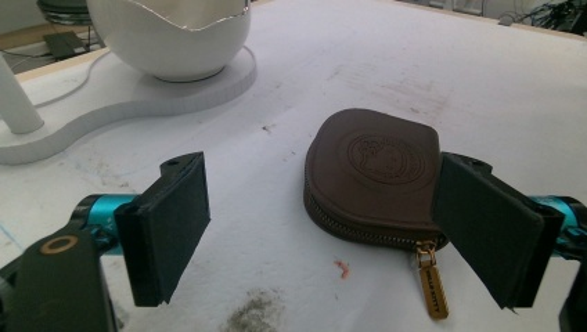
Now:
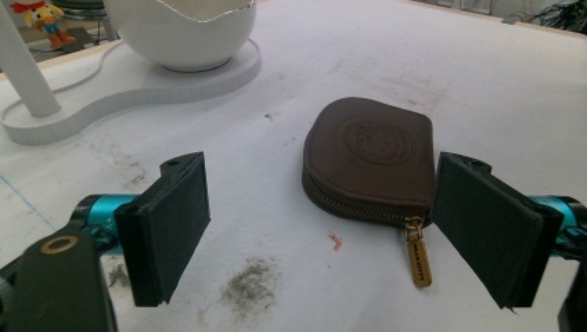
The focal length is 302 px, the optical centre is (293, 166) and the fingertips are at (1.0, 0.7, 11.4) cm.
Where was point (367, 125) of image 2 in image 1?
[371, 139]
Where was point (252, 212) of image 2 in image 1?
[252, 237]
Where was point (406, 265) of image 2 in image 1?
[419, 294]
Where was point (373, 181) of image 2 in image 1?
[380, 203]
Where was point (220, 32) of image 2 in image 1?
[213, 40]
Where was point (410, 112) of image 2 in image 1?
[415, 124]
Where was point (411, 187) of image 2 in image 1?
[422, 209]
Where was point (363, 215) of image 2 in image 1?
[371, 238]
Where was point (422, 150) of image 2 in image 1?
[431, 166]
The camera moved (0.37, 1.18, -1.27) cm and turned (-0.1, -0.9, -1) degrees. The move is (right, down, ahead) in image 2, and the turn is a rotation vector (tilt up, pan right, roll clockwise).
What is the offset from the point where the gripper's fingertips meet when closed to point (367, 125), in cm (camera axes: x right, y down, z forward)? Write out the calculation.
Match in image 1: (371, 139)
Lens distortion: small
Corrected for the turn = (371, 139) rotated by (0.1, 0.9, 1) degrees = (377, 140)
Disparity in y = 140 - 125 = 15 px
Pixels from centre = 140 - 166 = -26 px
Depth = (focal length × move down - pixels from centre × move ahead) / disparity = (302 × 1.18 - (-26) × (-1.27)) / 15 = (356.36 - 33.02) / 15 = 323.34 / 15 = 21.6 cm
Right of the camera = (x - centre x) × depth / focal length = (367 - 293) × 21.6 / 302 = 5.3 cm
Down from the camera = (y - centre y) × depth / focal length = (125 - 166) × 21.6 / 302 = -2.9 cm
Offset = (right, down, depth) - fingertips = (5.3, -2.9, 21.6) - (1.0, 0.7, 11.4) = (4.3, -3.6, 10.2) cm
Between the fingers? no
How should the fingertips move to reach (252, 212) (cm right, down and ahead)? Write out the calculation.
Match in image 1: (252, 237)
Lens distortion: small
Corrected for the turn = (252, 237) rotated by (0.1, 0.9, 1) degrees = (256, 236)
Disparity in y = 236 - 212 = 24 px
Pixels from centre = 236 - 166 = 70 px
Depth = (focal length × move down - pixels from centre × move ahead) / disparity = (302 × 1.18 - 70 × (-1.27)) / 24 = (356.36 - (-88.9)) / 24 = 445.26 / 24 = 18.6 cm
Right of the camera = (x - centre x) × depth / focal length = (252 - 293) × 18.6 / 302 = -2.5 cm
Down from the camera = (y - centre y) × depth / focal length = (212 - 166) × 18.6 / 302 = 2.8 cm
Offset = (right, down, depth) - fingertips = (-2.5, 2.8, 18.6) - (1.0, 0.7, 11.4) = (-3.5, 2.1, 7.2) cm
Between the fingers? no
